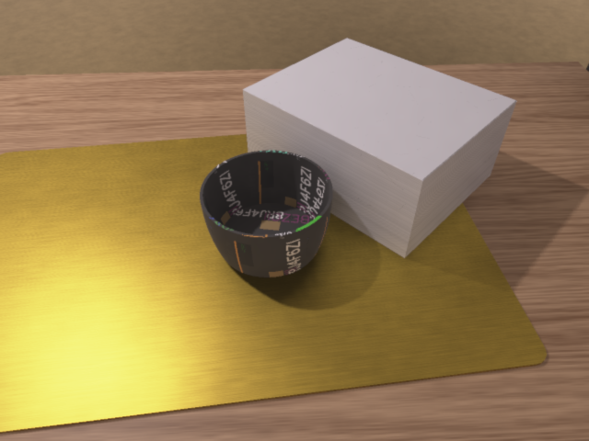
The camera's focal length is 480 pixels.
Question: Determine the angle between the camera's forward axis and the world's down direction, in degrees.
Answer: 46

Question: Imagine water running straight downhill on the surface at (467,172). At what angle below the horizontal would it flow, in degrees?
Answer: 90

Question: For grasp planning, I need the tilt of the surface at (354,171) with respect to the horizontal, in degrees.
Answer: 90

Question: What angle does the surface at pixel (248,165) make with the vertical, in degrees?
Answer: 3

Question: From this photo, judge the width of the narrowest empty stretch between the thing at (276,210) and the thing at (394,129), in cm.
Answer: 0.8

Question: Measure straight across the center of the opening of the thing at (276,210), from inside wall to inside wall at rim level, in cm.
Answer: 11.4

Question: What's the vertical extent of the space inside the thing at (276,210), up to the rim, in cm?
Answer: 6.0

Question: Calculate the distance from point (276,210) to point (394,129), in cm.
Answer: 14.5

